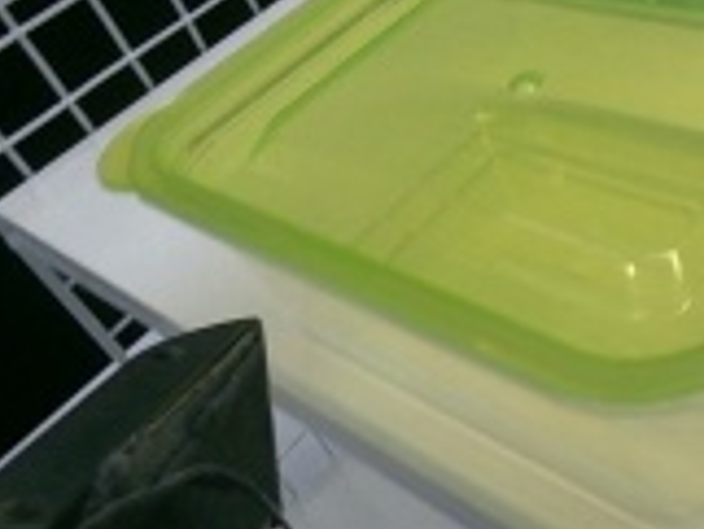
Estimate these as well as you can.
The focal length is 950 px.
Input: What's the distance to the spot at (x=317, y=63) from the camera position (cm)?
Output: About 21.7cm from the camera.
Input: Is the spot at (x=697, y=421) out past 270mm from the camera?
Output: No
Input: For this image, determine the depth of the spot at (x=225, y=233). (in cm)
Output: 17.2cm or so.
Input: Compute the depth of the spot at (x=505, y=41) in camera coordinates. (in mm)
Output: The depth is 207mm.
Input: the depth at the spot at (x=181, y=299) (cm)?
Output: The depth is 25.5cm.
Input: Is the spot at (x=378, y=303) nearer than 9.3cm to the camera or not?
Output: No
